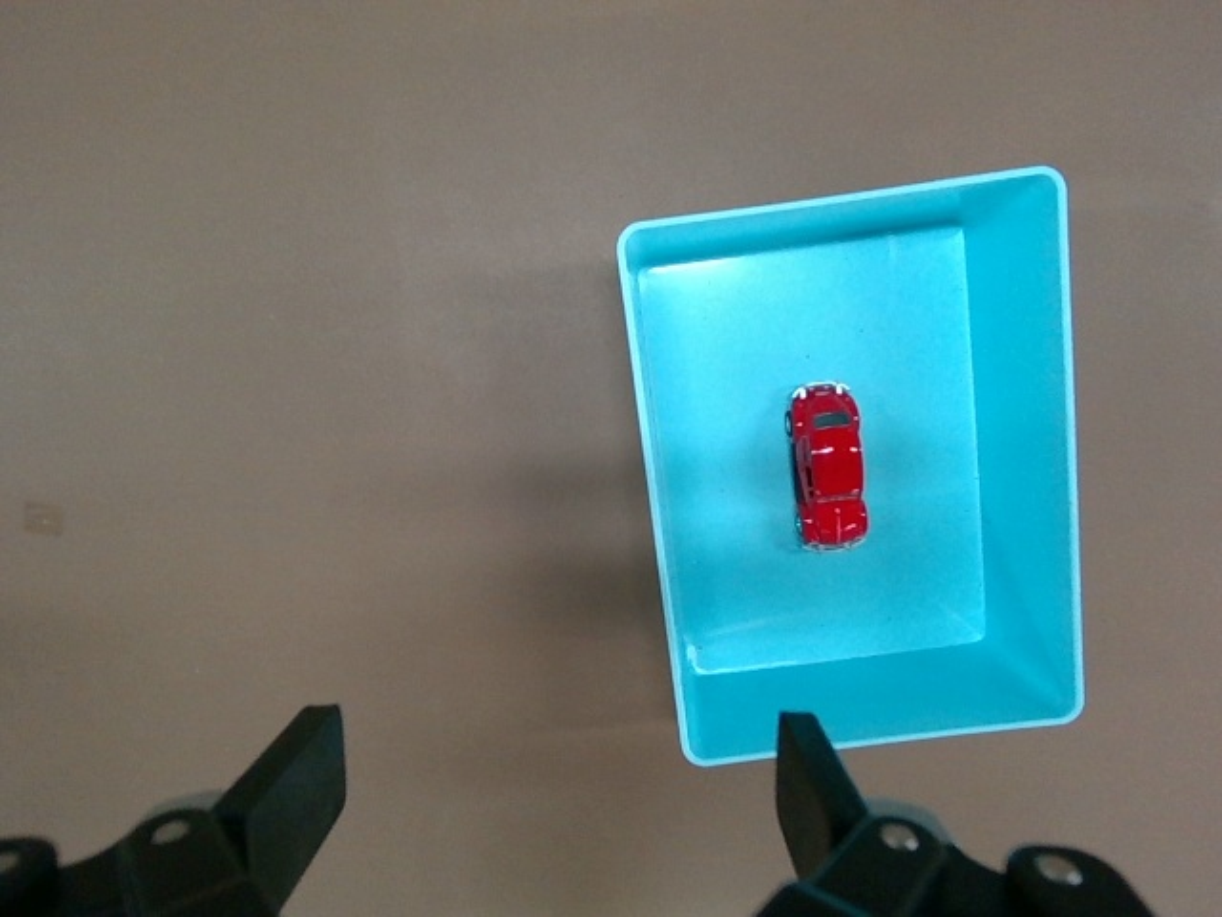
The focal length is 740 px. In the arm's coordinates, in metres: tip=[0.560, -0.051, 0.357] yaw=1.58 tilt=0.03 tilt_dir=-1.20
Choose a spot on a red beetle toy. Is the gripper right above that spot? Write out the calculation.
Red beetle toy: at (821, 419)
Spot straight below the gripper: (610, 482)
Offset right in the image ≈ 0.139 m
Offset up in the image ≈ 0.044 m
Image right, in the arm's axes = (cos(yaw), sin(yaw)) = (cos(1.58), sin(1.58)) = (-0.009, 1.000)
Image up, in the arm's axes = (-sin(yaw), cos(yaw)) = (-1.000, -0.009)
Move = offset right × image right + offset up × image up = 0.139 × (-0.009, 1.000) + 0.044 × (-1.000, -0.009) = (-0.045, 0.139) m
Target = tip + move = (0.560, -0.051) + (-0.045, 0.139) = (0.515, 0.088) m
Distance to move = √((-0.045)² + 0.139²) = 0.146 m
Lined up (within 0.02 m)? 0.146 ≥ 0.02, so no
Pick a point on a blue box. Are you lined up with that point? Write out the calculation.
Blue box: at (919, 295)
Spot straight below the gripper: (610, 482)
Offset right in the image ≈ 0.208 m
Offset up in the image ≈ 0.125 m
Image right, in the arm's axes = (cos(yaw), sin(yaw)) = (cos(1.58), sin(1.58)) = (-0.009, 1.000)
Image up, in the arm's axes = (-sin(yaw), cos(yaw)) = (-1.000, -0.009)
Move = offset right × image right + offset up × image up = 0.208 × (-0.009, 1.000) + 0.125 × (-1.000, -0.009) = (-0.127, 0.207) m
Target = tip + move = (0.560, -0.051) + (-0.127, 0.207) = (0.433, 0.156) m
Distance to move = √((-0.127)² + 0.207²) = 0.243 m
Lined up (within 0.02 m)? 0.243 ≥ 0.02, so no
